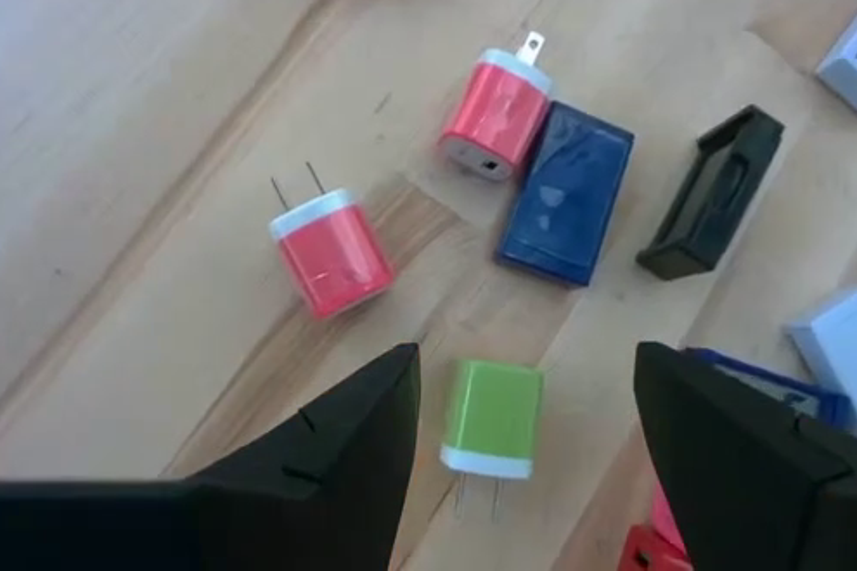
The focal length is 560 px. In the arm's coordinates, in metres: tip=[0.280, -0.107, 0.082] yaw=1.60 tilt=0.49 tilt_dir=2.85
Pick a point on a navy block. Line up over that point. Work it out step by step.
Navy block: pixel (551, 243)
Going straight down, the gripper lands at: (466, 348)
Offset right in the image ≈ 0.027 m
Offset up in the image ≈ 0.036 m
Image right, in the arm's axes = (cos(yaw), sin(yaw)) = (cos(1.60), sin(1.60)) = (-0.029, 1.000)
Image up, in the arm's axes = (-sin(yaw), cos(yaw)) = (-1.000, -0.029)
Move = offset right * image right + offset up * image up = 0.027 * (-0.029, 1.000) + 0.036 * (-1.000, -0.029) = (-0.037, 0.026) m
Target = tip + move = (0.280, -0.107) + (-0.037, 0.026) = (0.243, -0.081) m
Length of the move = sqrt((-0.037)^2 + 0.026^2) = 0.045 m
Lined up already (within 0.02 m)? 0.045 >= 0.02, so no
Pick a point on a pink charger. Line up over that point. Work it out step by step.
Pink charger: pixel (324, 234)
Going straight down, the gripper lands at: (466, 348)
Offset right in the image ≈ -0.048 m
Offset up in the image ≈ 0.035 m
Image right, in the arm's axes = (cos(yaw), sin(yaw)) = (cos(1.60), sin(1.60)) = (-0.029, 1.000)
Image up, in the arm's axes = (-sin(yaw), cos(yaw)) = (-1.000, -0.029)
Move = offset right * image right + offset up * image up = -0.048 * (-0.029, 1.000) + 0.035 * (-1.000, -0.029) = (-0.034, -0.049) m
Target = tip + move = (0.280, -0.107) + (-0.034, -0.049) = (0.246, -0.156) m
Length of the move = sqrt((-0.034)^2 + (-0.049)^2) = 0.060 m
Lined up already (within 0.02 m)? 0.060 >= 0.02, so no
